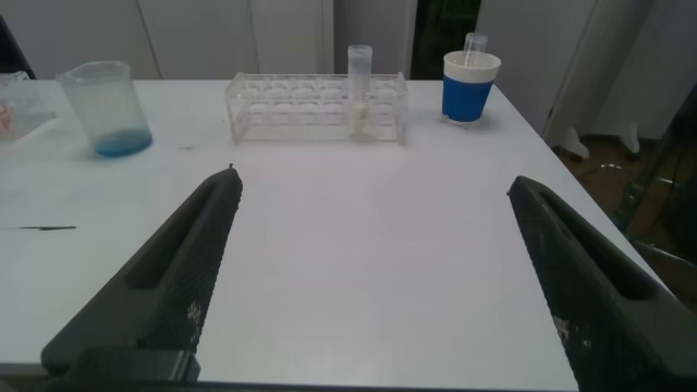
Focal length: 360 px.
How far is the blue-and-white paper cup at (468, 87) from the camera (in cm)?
50.1
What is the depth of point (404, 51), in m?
1.167
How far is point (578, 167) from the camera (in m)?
1.641
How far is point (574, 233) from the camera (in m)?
0.094
